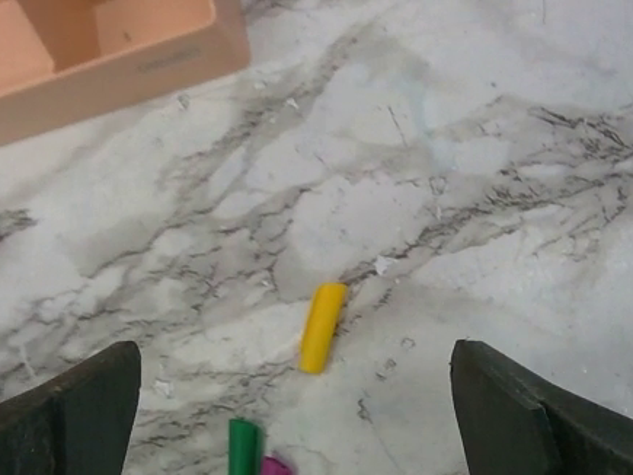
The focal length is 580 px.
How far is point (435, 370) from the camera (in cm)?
25.0
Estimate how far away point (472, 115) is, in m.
0.26
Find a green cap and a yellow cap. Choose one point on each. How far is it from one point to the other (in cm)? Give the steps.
Green cap: pixel (242, 432), depth ≈ 25.8 cm
Yellow cap: pixel (329, 295), depth ≈ 25.5 cm
Gap in the image plane ≈ 7.3 cm
Depth gap = 25.8 − 25.5 = 0.3 cm
Straight-line distance = √(gap in the image plane² + depth gap²) = √(7.3² + 0.3²) = 7.3 cm
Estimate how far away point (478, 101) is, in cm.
25.7
